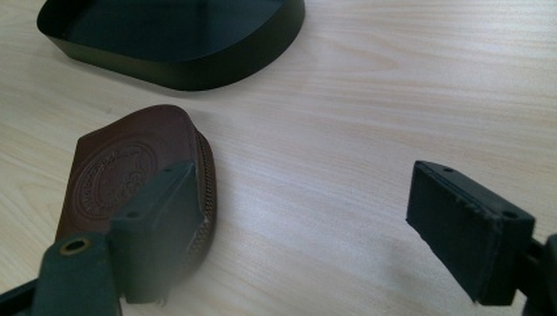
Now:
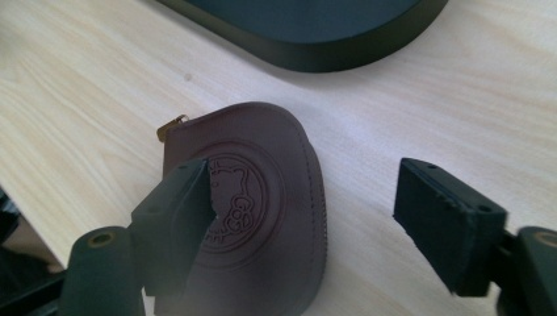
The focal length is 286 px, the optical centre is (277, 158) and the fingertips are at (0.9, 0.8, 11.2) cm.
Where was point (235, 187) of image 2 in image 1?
[130, 165]
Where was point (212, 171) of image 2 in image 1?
[112, 159]
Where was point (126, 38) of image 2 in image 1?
[58, 93]
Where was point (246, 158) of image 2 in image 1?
[142, 143]
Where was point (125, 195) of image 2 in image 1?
[37, 216]
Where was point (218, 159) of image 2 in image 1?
[119, 148]
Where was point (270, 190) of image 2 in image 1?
[159, 163]
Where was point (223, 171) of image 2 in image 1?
[122, 156]
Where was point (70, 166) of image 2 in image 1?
out of view
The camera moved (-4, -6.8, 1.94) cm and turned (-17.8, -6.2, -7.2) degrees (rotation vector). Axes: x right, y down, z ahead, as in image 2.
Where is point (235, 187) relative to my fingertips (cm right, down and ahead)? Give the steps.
Match in image 1: (130, 165)
Lens distortion: small
Corrected for the turn = (130, 165) rotated by (17.8, 6.2, 7.2) degrees = (167, 59)
Disparity in y = 59 - 187 = -128 px
Pixels from centre = 59 - 158 = -99 px
Depth = (focal length * move down - pixels from centre * move ahead) / disparity = (286 * (-6.8) - (-99) * 1.94) / (-128) = (-1944.8 - (-192.06)) / (-128) = -1752.74 / (-128) = 13.7 cm
Right of the camera = (x - centre x) * depth / focal length = (235 - 277) * 13.7 / 286 = -2.0 cm
Down from the camera = (y - centre y) * depth / focal length = (187 - 158) * 13.7 / 286 = 1.4 cm
Offset = (right, down, depth) - fingertips = (-2.0, 1.4, 13.7) - (0.9, 0.8, 11.2) = (-2.9, 0.6, 2.5) cm
Between the fingers? no
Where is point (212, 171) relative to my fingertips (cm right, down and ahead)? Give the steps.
Match in image 1: (112, 159)
Lens distortion: small
Corrected for the turn = (112, 159) rotated by (17.8, 6.2, 7.2) degrees = (150, 51)
Disparity in y = 51 - 171 = -120 px
Pixels from centre = 51 - 158 = -107 px
Depth = (focal length * move down - pixels from centre * move ahead) / disparity = (286 * (-6.8) - (-107) * 1.94) / (-120) = (-1944.8 - (-207.58)) / (-120) = -1737.22 / (-120) = 14.5 cm
Right of the camera = (x - centre x) * depth / focal length = (212 - 277) * 14.5 / 286 = -3.3 cm
Down from the camera = (y - centre y) * depth / focal length = (171 - 158) * 14.5 / 286 = 0.7 cm
Offset = (right, down, depth) - fingertips = (-3.3, 0.7, 14.5) - (0.9, 0.8, 11.2) = (-4.2, -0.1, 3.3) cm
Between the fingers? no
